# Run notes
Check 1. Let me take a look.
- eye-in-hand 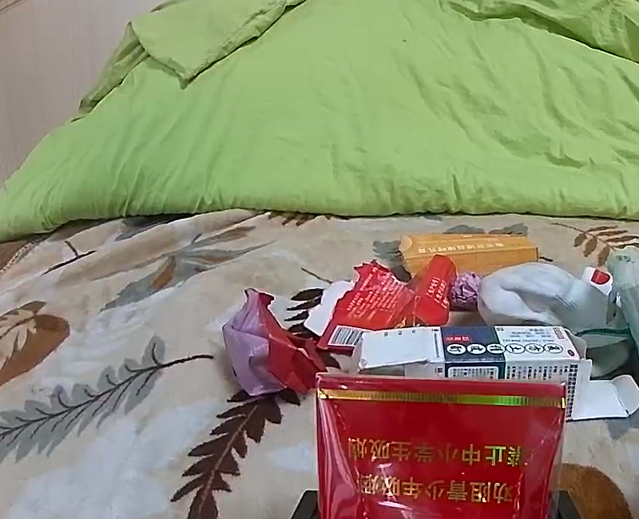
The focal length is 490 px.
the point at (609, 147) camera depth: 21.8 inches.
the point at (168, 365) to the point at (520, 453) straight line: 9.2 inches.
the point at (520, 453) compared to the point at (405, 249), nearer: The point at (520, 453).
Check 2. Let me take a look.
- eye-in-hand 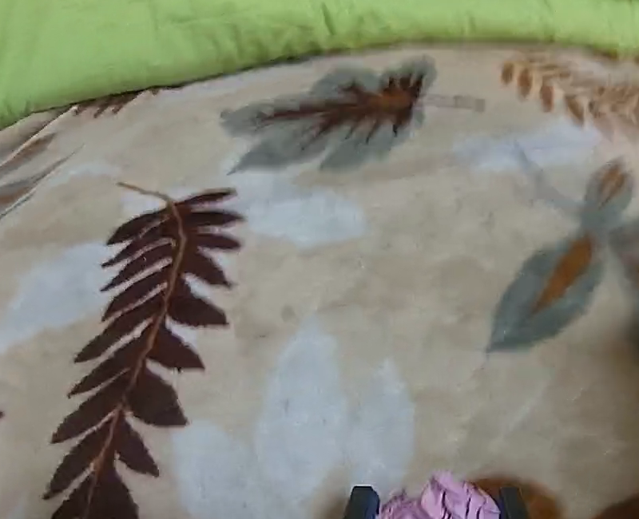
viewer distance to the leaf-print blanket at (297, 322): 6.5 inches.
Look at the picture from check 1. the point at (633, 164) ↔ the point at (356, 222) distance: 15.2 inches.
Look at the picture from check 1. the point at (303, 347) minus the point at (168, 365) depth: -1.6 inches.
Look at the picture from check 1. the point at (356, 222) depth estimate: 20.2 inches.
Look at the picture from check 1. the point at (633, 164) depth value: 21.9 inches.
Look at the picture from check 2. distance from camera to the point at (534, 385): 5.3 inches.
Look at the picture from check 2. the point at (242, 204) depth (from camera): 8.6 inches.
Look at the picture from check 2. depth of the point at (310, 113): 11.3 inches.
